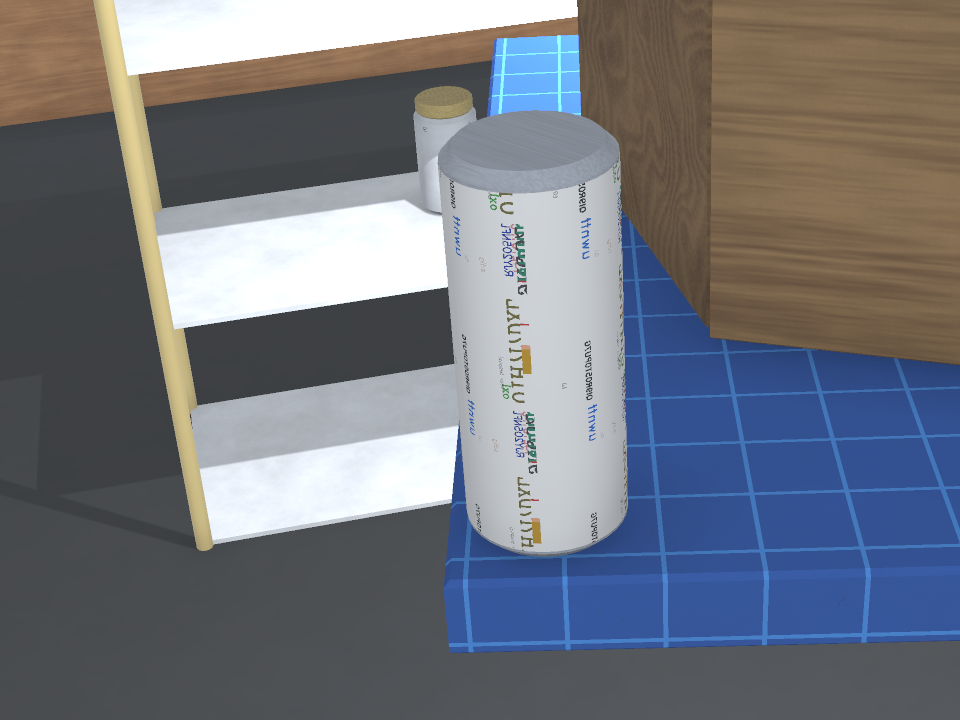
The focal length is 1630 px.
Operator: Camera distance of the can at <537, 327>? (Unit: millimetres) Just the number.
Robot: 472
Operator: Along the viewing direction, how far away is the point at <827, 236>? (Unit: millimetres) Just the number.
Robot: 590
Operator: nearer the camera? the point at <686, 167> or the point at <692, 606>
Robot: point at <692, 606>
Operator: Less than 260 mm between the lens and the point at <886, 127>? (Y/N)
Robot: N.
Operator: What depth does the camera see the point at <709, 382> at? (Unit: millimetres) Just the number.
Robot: 605
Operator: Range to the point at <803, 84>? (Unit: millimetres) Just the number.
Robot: 565
